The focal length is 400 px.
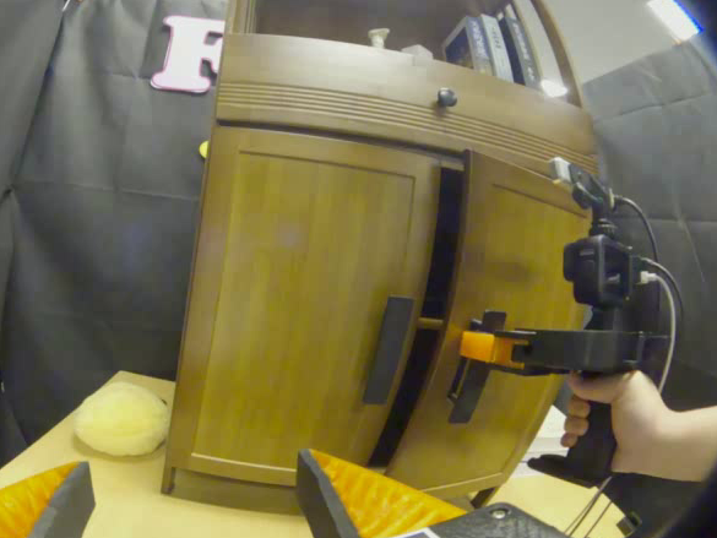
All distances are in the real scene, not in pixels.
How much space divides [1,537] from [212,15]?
117.9 cm

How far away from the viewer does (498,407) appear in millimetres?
452

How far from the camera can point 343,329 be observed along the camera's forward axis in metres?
0.41

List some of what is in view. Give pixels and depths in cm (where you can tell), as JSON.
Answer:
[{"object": "pale fluffy ball", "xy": [124, 418]}, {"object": "cabinet", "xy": [340, 311], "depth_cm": 40.3}]

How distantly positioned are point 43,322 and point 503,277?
98.2 centimetres

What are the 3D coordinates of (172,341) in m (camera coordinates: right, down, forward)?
(-0.437, 0.204, 0.847)

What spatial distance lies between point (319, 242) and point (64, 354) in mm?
817

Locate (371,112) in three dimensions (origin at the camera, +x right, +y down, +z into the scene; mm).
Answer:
(27, -181, 385)

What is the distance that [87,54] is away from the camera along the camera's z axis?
697 millimetres

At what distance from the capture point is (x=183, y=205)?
0.82m

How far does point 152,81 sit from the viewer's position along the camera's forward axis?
0.77 metres

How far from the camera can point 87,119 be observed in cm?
71.9

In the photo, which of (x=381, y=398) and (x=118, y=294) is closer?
(x=381, y=398)

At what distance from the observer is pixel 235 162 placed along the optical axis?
361mm

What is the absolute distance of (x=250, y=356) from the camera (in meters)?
0.39

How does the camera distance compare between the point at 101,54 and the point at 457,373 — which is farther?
the point at 101,54
